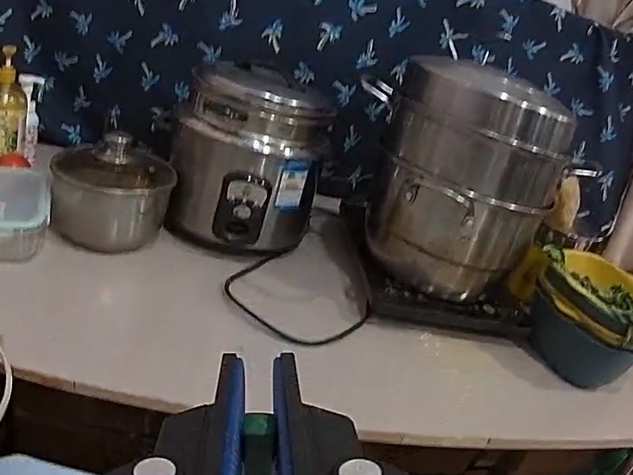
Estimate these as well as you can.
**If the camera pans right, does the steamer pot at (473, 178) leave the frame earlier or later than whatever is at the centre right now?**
later

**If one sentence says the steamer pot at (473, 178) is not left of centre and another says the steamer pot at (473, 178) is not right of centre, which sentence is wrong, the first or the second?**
the second

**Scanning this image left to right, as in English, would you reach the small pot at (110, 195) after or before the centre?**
before

